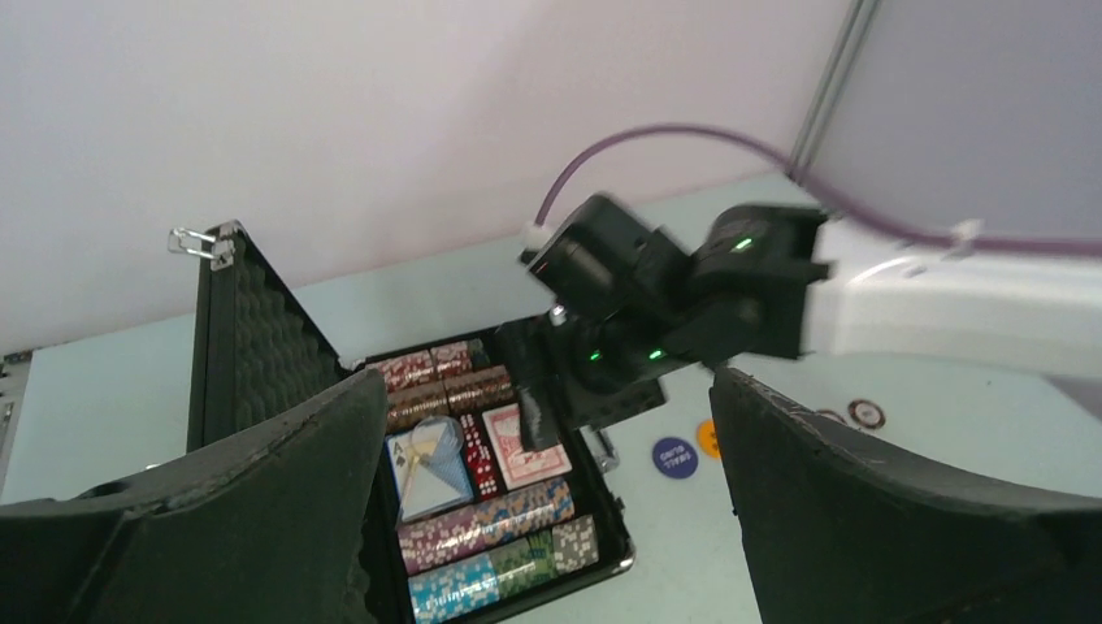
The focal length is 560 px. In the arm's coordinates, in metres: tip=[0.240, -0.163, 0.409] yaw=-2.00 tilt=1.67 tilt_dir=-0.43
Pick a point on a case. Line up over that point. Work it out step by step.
Case: pixel (265, 364)
Going straight down, the gripper lands: below the image
Error right in the image ≈ -0.203 m
Error up in the image ≈ 0.181 m
Image right, in the arm's axes = (cos(yaw), sin(yaw)) = (cos(-2.00), sin(-2.00)) = (-0.416, -0.909)
Image up, in the arm's axes = (-sin(yaw), cos(yaw)) = (0.909, -0.416)
Move = error right · image right + error up · image up = -0.203 · (-0.416, -0.909) + 0.181 · (0.909, -0.416) = (0.249, 0.109) m
New position = tip + move = (0.240, -0.163) + (0.249, 0.109) = (0.489, -0.054) m
Distance to move = √(0.249² + 0.109²) = 0.272 m
Lined up before moving (within 0.02 m)? 0.272 ≥ 0.02, so no
